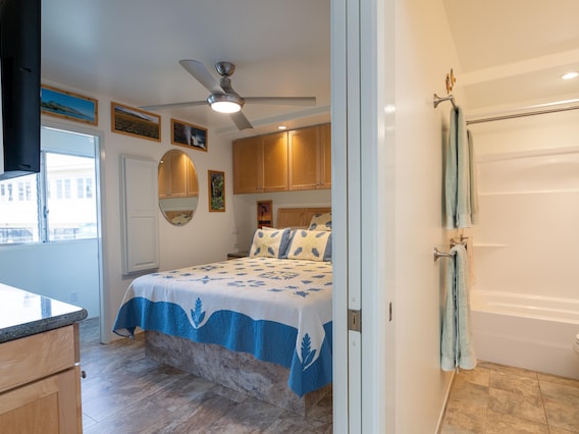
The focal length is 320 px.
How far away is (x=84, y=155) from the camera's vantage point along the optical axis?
4041 mm

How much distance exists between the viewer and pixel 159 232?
363 centimetres

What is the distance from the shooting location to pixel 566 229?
2851 mm

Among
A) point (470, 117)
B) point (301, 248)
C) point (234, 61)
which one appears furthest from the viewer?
point (301, 248)

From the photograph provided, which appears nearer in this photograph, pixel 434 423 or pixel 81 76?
pixel 434 423

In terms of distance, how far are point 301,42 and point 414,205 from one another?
1564mm

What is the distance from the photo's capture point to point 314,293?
2101 millimetres

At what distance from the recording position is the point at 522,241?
305 centimetres

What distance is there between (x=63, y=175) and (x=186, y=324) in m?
3.00

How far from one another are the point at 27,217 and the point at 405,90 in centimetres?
429

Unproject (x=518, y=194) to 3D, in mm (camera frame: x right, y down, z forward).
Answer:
(2198, -219, 3057)

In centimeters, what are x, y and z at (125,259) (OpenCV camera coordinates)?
(-170, 44, 327)

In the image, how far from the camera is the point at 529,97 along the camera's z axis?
294cm

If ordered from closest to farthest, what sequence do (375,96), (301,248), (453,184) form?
(375,96)
(453,184)
(301,248)

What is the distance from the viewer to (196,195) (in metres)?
4.11

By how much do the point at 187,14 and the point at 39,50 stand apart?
1.04 meters

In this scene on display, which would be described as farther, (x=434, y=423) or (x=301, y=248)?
(x=301, y=248)

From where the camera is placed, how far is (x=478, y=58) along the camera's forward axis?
243cm

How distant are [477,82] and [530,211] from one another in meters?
1.34

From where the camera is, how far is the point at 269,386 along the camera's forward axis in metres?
2.09

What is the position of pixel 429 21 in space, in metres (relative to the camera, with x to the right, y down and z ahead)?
(0.69, -0.96, 1.56)

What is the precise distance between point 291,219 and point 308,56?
7.79 feet
